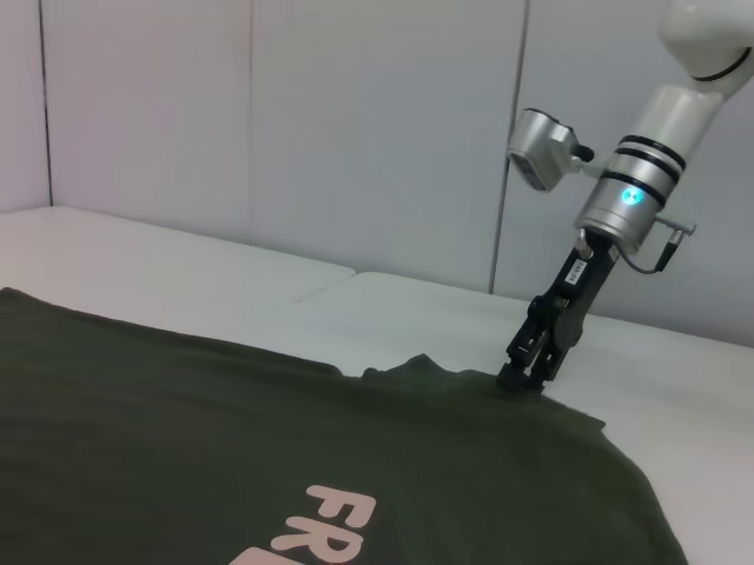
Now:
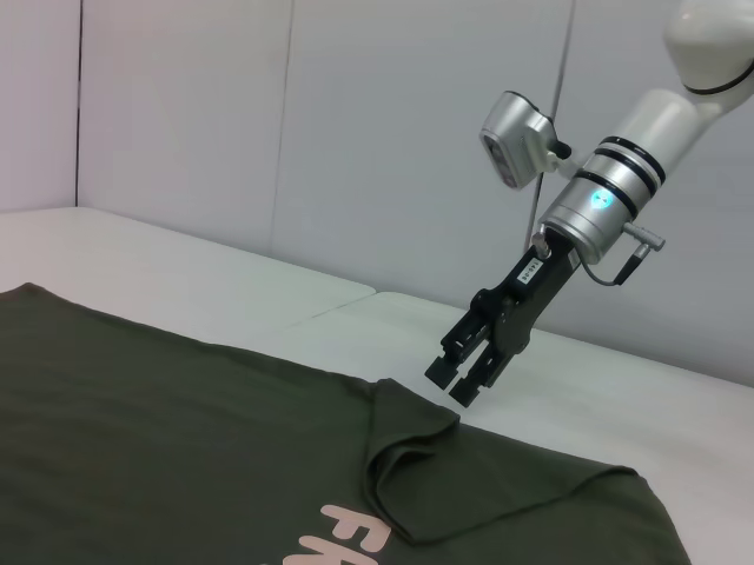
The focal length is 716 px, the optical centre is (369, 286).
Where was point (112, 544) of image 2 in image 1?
[103, 539]
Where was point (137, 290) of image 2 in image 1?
[116, 286]
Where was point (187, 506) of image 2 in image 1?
[176, 497]
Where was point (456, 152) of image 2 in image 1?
[426, 129]
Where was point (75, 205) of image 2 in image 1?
[50, 204]
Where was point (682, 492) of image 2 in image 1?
[659, 449]
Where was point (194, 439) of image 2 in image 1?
[180, 431]
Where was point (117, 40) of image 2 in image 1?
[79, 36]
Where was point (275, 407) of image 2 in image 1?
[258, 394]
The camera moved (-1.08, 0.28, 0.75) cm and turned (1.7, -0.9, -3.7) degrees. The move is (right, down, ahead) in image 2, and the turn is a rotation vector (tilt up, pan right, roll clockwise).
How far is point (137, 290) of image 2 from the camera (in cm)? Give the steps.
Same point in image 1: (116, 286)
Lens distortion: small
Corrected for the turn = (116, 286) rotated by (-1.7, 0.9, 3.7) degrees = (128, 291)
Disparity in x = 128 − 137 = -9 px, too small to triangulate
Estimated depth ≈ 80.2 cm
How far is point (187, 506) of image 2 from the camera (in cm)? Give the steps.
Same point in image 1: (176, 497)
Lens distortion: small
Corrected for the turn = (176, 497) rotated by (-1.7, 0.9, 3.7) degrees = (172, 507)
Disparity in x = 172 − 187 = -15 px
Pixels from centre = 172 − 369 = -197 px
Depth = (focal length × move right − pixels from centre × move ahead) / disparity = (716 × (-1.08) − (-197) × 0.75) / (-15) = (-773.28 − (-147.75)) / (-15) = -625.53 / (-15) = 41.7 cm
